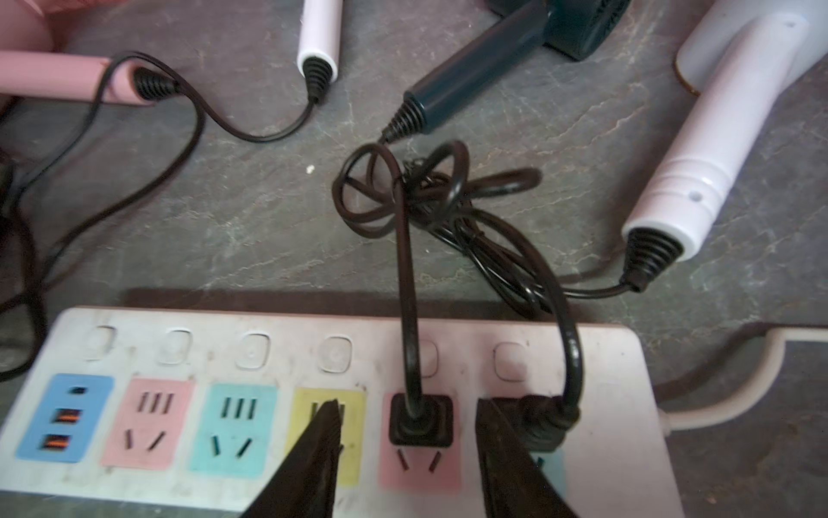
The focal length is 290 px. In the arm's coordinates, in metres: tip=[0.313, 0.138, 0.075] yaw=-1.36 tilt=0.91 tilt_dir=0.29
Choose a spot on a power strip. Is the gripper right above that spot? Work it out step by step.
Power strip: at (165, 405)
Where the gripper would land: (416, 416)
Gap right in the picture ≈ -0.119 m
Gap up in the picture ≈ 0.002 m
Picture right, in the arm's axes = (cos(yaw), sin(yaw)) = (cos(-1.36), sin(-1.36)) = (0.209, -0.978)
Picture up, in the arm's axes = (-sin(yaw), cos(yaw)) = (0.978, 0.209)
Move = gap right * picture right + gap up * picture up = -0.119 * (0.209, -0.978) + 0.002 * (0.978, 0.209) = (-0.023, 0.117) m
Target = tip + move = (0.313, 0.138) + (-0.023, 0.117) = (0.290, 0.255) m
Distance to move = sqrt((-0.023)^2 + 0.117^2) = 0.119 m
Lined up (within 0.02 m)? 0.119 >= 0.02, so no
